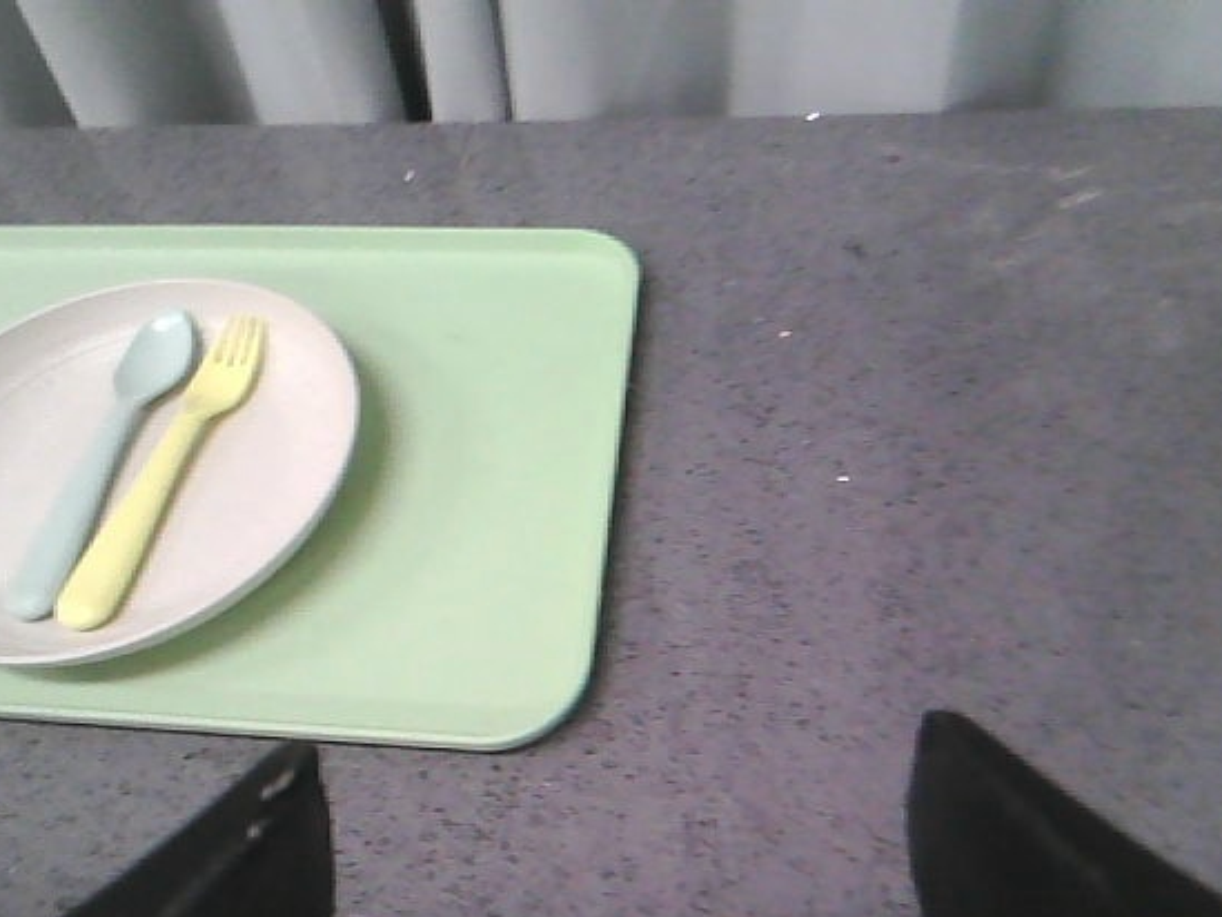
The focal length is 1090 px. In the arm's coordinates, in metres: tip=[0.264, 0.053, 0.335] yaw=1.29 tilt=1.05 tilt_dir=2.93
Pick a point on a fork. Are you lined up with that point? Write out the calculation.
Fork: at (96, 588)
Spot straight below the gripper: below the picture
Offset right in the picture ≈ -0.224 m
Offset up in the picture ≈ 0.193 m
Picture right, in the arm's axes = (cos(yaw), sin(yaw)) = (cos(1.29), sin(1.29)) = (0.277, 0.961)
Picture up, in the arm's axes = (-sin(yaw), cos(yaw)) = (-0.961, 0.277)
Move = offset right * picture right + offset up * picture up = -0.224 * (0.277, 0.961) + 0.193 * (-0.961, 0.277) = (-0.248, -0.162) m
Target = tip + move = (0.264, 0.053) + (-0.248, -0.162) = (0.016, -0.109) m
Distance to move = sqrt((-0.248)^2 + (-0.162)^2) = 0.296 m
Lined up (within 0.02 m)? 0.296 >= 0.02, so no
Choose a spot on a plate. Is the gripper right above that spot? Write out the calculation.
Plate: at (3, 424)
Spot straight below the gripper: below the picture
Offset right in the picture ≈ -0.291 m
Offset up in the picture ≈ 0.283 m
Picture right, in the arm's axes = (cos(yaw), sin(yaw)) = (cos(1.29), sin(1.29)) = (0.277, 0.961)
Picture up, in the arm's axes = (-sin(yaw), cos(yaw)) = (-0.961, 0.277)
Move = offset right * picture right + offset up * picture up = -0.291 * (0.277, 0.961) + 0.283 * (-0.961, 0.277) = (-0.353, -0.201) m
Target = tip + move = (0.264, 0.053) + (-0.353, -0.201) = (-0.089, -0.148) m
Distance to move = sqrt((-0.353)^2 + (-0.201)^2) = 0.406 m
Lined up (within 0.02 m)? 0.406 >= 0.02, so no
